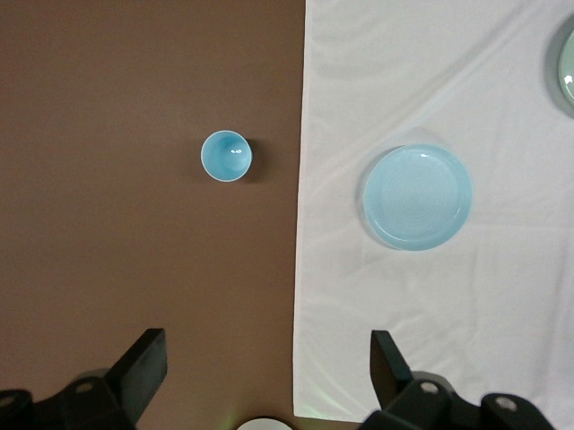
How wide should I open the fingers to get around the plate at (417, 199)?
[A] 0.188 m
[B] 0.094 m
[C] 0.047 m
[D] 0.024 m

[A]

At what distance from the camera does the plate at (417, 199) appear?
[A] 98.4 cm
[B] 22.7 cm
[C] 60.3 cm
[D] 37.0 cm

[C]

